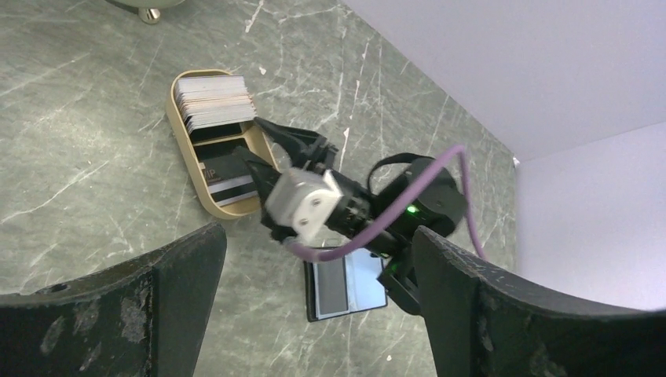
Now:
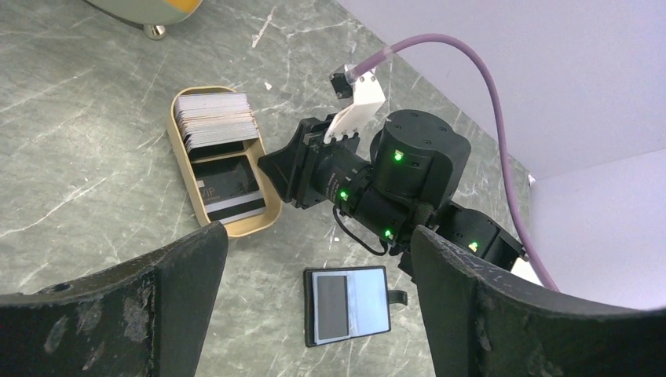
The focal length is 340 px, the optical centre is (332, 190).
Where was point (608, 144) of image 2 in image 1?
[587, 125]
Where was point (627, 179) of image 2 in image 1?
[606, 158]
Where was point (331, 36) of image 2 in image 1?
[322, 21]
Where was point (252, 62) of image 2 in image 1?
[246, 47]
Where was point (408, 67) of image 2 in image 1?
[397, 53]
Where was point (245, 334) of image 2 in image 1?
[250, 310]
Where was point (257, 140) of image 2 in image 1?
[254, 124]
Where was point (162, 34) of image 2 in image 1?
[156, 18]
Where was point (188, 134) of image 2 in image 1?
[189, 116]
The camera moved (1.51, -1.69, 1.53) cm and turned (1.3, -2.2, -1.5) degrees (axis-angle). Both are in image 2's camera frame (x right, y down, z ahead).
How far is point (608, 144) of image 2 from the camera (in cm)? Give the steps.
Match in image 1: (587, 125)
Lens distortion: small
With the camera's turn undone = (587, 125) rotated by (-1.3, 2.2, 1.5) degrees = (609, 138)
Disparity in y = 138 − 144 = -6 px, too small to triangulate
Depth by eye ≈ 81.6 cm
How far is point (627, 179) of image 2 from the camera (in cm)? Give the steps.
Match in image 1: (606, 158)
Lens distortion: small
With the camera's turn undone = (606, 158) rotated by (-1.3, 2.2, 1.5) degrees = (628, 172)
Disparity in y = 172 − 179 = -7 px, too small to triangulate
Depth by eye ≈ 82.3 cm
